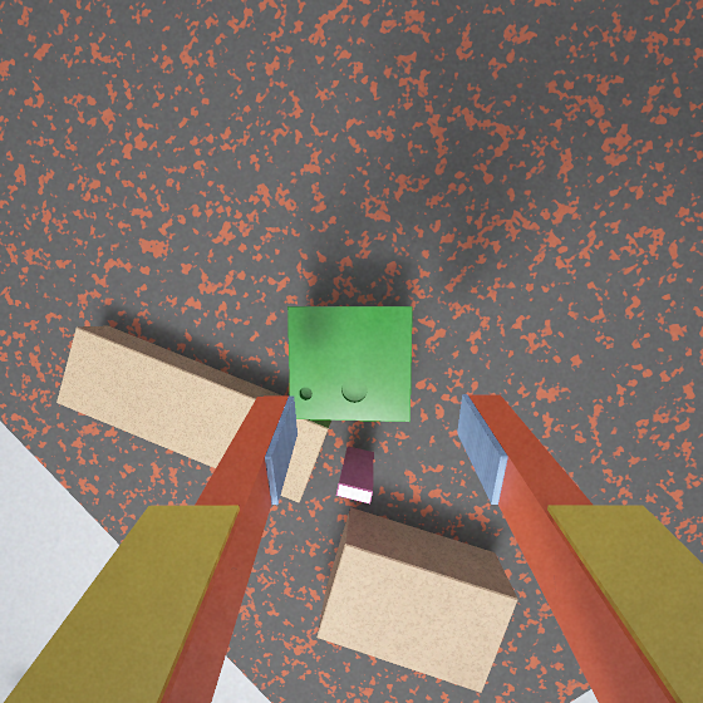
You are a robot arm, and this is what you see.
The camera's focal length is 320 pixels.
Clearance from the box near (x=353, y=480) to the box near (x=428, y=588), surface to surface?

~4.1 cm.

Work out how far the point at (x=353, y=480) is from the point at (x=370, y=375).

~6.8 cm.

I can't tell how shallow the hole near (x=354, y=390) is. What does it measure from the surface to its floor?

~0.4 cm.

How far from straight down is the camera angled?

~8 degrees.

